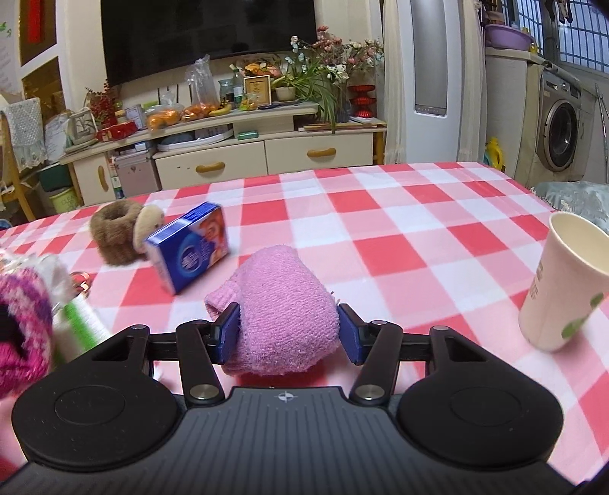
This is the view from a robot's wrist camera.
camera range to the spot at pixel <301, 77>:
119.4 cm
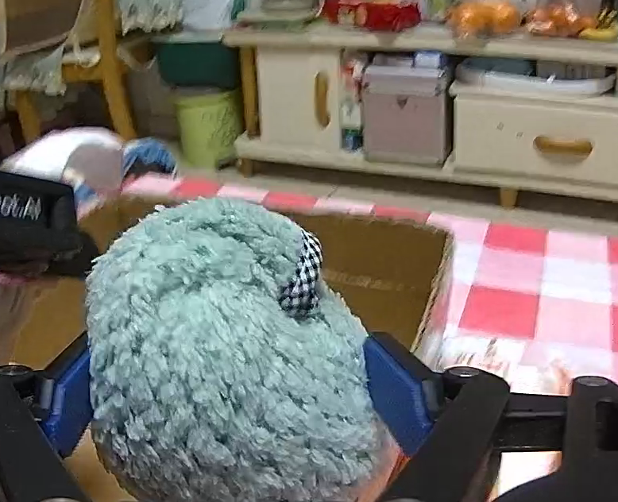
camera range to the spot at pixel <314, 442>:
11.1 cm
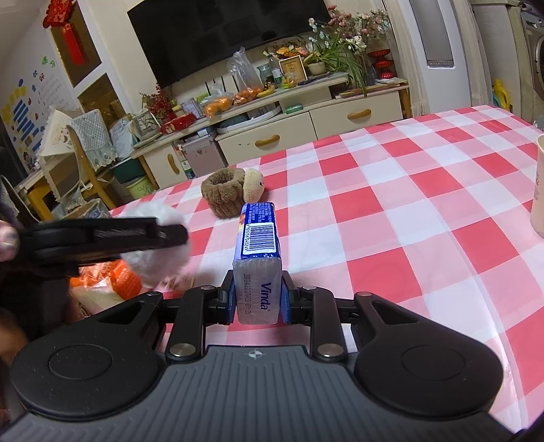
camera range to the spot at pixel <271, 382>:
4.4 cm
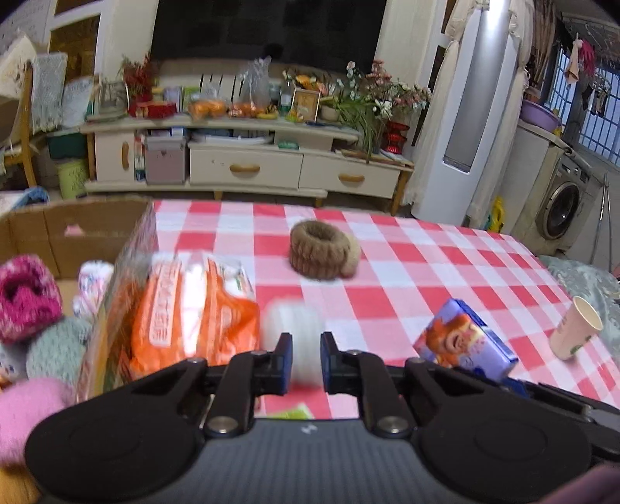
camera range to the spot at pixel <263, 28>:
99.5 cm
